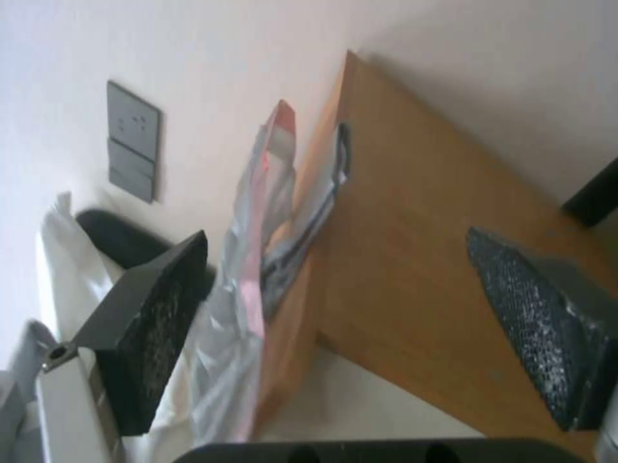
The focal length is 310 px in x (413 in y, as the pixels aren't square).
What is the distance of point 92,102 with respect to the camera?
1.785 feet

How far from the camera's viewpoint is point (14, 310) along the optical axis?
0.976 meters

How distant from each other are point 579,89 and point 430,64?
0.632 feet

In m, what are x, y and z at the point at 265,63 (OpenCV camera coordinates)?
(-0.065, -0.185, 0.459)

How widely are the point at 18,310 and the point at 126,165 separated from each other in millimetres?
731

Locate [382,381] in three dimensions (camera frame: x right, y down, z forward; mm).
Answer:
(50, 77, 211)

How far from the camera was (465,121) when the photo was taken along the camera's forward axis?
0.452 m

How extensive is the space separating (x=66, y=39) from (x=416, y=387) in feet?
2.041

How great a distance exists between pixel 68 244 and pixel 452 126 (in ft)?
2.400

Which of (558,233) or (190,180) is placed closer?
(558,233)

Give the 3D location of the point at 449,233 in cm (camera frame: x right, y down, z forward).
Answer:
(14.0, 0.2, 31.1)

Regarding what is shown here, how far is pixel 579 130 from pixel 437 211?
28.4cm

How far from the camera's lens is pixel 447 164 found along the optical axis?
0.385 m

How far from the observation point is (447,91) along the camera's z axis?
0.435m

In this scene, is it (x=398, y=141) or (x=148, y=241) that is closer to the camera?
(x=398, y=141)

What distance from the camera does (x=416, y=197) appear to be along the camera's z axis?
0.316 meters

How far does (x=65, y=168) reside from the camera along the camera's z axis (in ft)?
2.082

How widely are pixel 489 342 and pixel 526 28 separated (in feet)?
1.016

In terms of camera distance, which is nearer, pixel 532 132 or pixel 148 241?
pixel 532 132

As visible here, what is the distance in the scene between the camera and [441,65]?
0.419 metres

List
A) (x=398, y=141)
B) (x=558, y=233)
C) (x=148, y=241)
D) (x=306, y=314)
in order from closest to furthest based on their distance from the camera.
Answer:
(x=306, y=314)
(x=398, y=141)
(x=558, y=233)
(x=148, y=241)

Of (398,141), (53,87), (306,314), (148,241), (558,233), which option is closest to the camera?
(306,314)

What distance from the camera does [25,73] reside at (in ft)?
1.767
